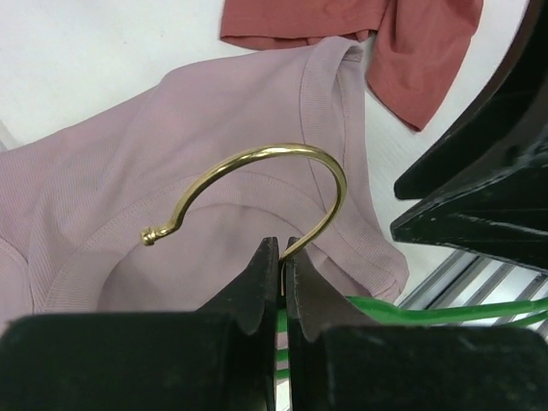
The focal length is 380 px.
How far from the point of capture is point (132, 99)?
304 mm

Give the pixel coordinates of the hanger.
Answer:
(468, 312)

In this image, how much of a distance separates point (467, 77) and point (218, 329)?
16.85 inches

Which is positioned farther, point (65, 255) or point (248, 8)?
point (248, 8)

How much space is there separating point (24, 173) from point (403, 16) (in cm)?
33.8

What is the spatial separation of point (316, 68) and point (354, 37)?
0.340 ft

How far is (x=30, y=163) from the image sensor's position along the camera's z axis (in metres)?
0.255

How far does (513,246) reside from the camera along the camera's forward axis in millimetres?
169

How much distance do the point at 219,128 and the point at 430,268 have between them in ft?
0.703

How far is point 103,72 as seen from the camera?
30.5 centimetres

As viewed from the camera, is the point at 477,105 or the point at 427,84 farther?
the point at 427,84

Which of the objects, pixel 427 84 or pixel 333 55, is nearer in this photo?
pixel 333 55

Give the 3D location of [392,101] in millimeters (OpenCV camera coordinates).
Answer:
(112, -98, 350)

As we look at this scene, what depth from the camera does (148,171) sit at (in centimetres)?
25.6

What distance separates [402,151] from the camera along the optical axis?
345mm

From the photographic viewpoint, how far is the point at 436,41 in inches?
14.12

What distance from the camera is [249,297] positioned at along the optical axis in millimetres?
88

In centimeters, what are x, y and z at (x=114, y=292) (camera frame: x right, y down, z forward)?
(-10.8, 5.8, 25.5)
